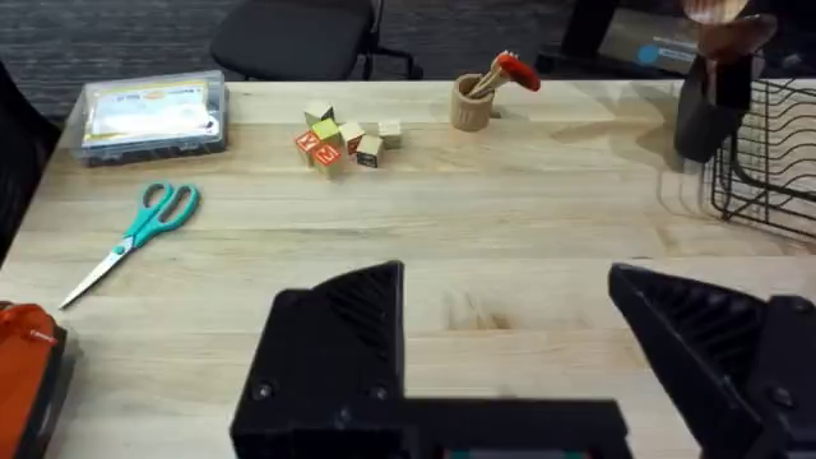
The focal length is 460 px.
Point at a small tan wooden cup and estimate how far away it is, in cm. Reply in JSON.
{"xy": [468, 109], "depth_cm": 64.9}
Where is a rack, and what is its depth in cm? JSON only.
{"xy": [760, 170], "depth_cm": 65.0}
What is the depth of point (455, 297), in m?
0.559
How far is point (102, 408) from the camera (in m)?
0.499
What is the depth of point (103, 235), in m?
0.602
